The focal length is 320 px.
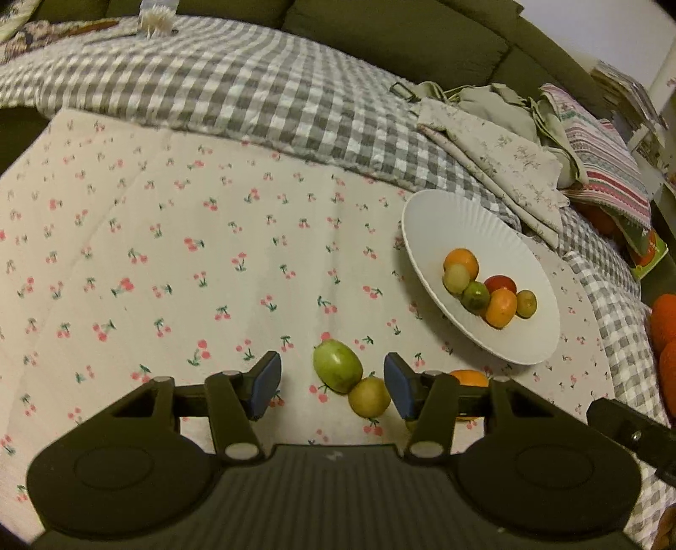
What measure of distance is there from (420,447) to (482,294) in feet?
0.767

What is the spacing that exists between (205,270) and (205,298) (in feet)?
0.080

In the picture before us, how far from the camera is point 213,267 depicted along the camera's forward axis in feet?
0.739

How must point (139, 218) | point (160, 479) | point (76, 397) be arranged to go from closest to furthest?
point (160, 479) → point (76, 397) → point (139, 218)

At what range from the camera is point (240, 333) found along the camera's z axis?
202mm

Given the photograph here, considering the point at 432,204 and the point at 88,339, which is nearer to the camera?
the point at 88,339

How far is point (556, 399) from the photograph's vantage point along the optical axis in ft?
0.865

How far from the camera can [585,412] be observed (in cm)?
26.1

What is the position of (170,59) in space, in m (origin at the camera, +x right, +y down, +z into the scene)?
(-0.210, -0.289, 0.286)

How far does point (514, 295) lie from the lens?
26.2cm

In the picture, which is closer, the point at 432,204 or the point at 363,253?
the point at 363,253

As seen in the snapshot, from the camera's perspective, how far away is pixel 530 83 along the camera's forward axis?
66.7cm

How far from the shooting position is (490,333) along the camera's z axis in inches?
10.20

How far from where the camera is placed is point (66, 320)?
0.156m

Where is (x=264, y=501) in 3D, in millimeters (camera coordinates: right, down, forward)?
(-12, 39, 45)

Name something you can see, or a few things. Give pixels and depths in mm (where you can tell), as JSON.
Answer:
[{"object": "smaller round yellow-green fruit", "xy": [369, 397], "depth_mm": 188}, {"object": "round orange citrus fruit", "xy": [468, 378]}, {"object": "larger oval green fruit", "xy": [337, 365], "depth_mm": 192}, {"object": "cream cherry-print cloth", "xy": [169, 275], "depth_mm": 208}, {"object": "white ribbed shallow plate", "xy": [427, 224], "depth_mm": 309}]

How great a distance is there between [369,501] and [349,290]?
0.699 ft

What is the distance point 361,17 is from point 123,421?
2.932ft
